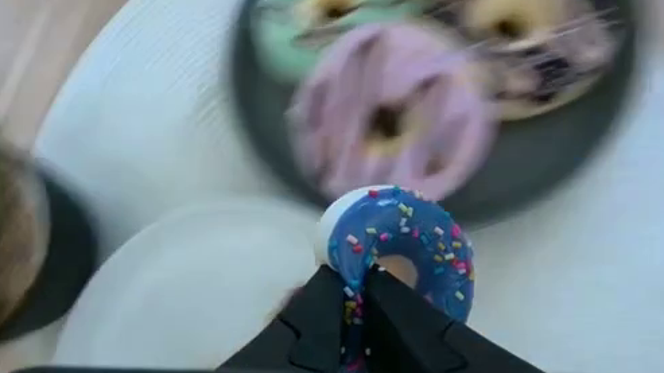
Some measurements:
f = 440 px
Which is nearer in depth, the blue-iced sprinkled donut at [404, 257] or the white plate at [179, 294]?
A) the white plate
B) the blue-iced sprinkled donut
B)
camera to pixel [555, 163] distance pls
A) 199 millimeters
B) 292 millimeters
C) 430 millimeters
A)
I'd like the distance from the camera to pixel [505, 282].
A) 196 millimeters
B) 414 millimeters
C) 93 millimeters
A)
